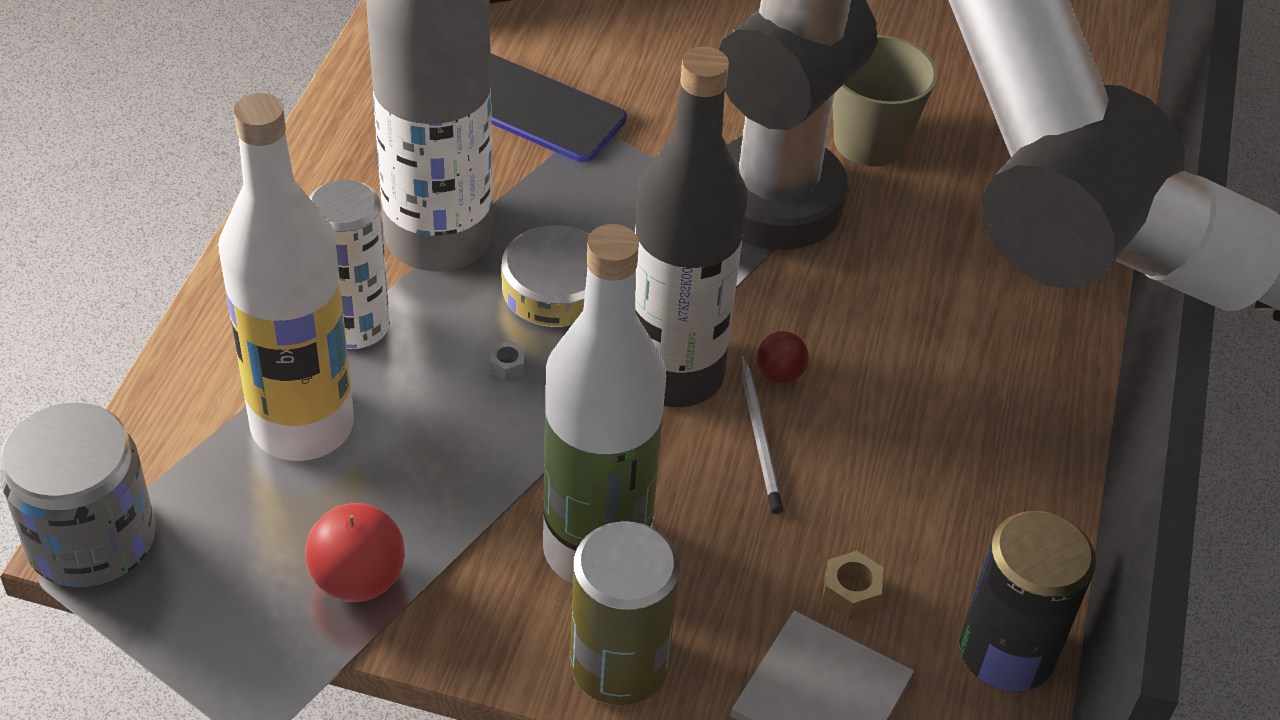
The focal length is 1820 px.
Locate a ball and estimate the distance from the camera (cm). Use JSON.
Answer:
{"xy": [782, 357], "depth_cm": 136.6}

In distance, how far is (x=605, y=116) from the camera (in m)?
1.57

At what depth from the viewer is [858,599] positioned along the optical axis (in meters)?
1.24

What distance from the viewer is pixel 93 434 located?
1.20 meters

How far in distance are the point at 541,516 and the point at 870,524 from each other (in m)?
0.24

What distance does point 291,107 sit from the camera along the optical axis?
2.52 meters

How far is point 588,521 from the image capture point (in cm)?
120.4

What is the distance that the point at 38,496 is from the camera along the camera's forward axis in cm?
116.4

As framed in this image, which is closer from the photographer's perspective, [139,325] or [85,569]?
[85,569]

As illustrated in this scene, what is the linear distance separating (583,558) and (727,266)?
10.06 inches

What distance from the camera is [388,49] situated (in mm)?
1295

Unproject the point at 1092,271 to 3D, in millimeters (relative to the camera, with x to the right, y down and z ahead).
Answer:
(266, -52, 1069)

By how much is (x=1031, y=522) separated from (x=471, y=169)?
504 mm

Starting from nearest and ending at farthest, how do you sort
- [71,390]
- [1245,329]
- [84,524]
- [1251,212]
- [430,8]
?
[1251,212]
[84,524]
[430,8]
[71,390]
[1245,329]

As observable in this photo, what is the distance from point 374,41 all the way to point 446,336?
0.24m

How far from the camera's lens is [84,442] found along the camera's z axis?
3.915ft

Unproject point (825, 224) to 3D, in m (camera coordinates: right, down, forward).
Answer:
(0.151, -0.110, 1.480)

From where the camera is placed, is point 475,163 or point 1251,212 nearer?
point 1251,212
